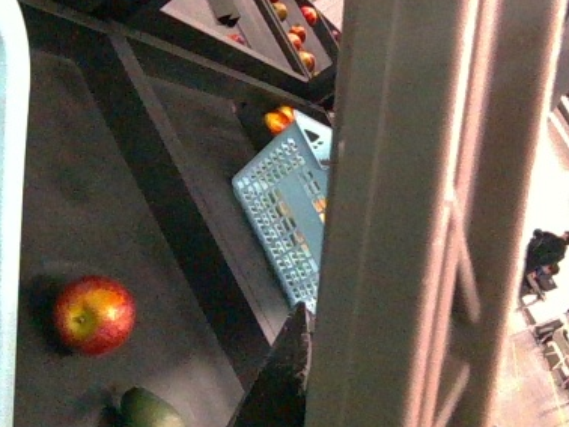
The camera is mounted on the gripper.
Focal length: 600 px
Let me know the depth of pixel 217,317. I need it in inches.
30.9 in
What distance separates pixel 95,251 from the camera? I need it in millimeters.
670 mm
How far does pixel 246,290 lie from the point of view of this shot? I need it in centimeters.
77.8 cm
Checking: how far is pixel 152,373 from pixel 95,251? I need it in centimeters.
14.9 cm
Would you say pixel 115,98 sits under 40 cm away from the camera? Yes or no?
no
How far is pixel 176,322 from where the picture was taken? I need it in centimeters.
72.9 cm
